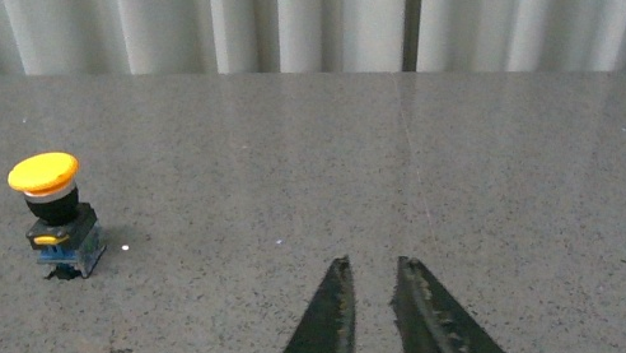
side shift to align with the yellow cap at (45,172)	17.0 cm left
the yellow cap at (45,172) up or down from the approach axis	down
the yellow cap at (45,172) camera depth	30.0 cm
